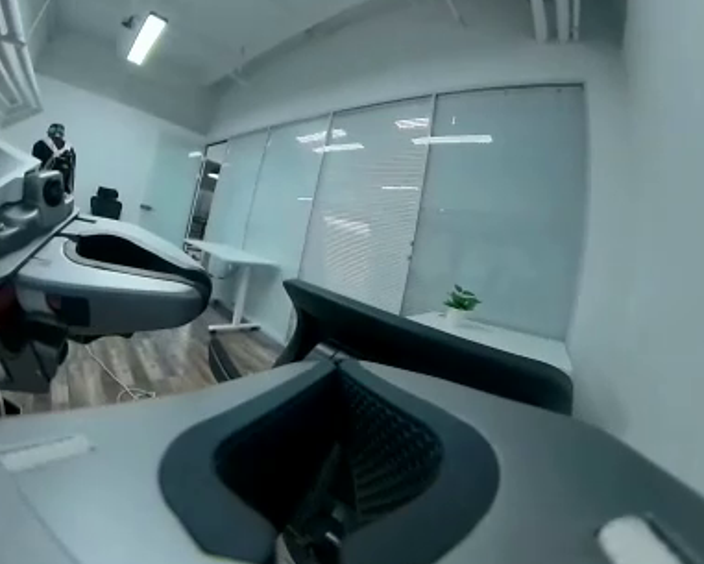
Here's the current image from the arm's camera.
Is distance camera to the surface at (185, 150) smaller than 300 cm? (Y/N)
N
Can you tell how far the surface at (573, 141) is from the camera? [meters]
Around 1.345 m.
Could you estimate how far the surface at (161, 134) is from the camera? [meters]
Roughly 3.462 m.
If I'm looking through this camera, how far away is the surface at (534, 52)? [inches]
I'd estimate 54.1 in.
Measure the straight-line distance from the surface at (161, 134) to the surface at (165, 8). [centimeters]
It's about 197.1 cm.
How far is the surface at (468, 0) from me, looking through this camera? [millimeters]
Roughly 1573 mm.
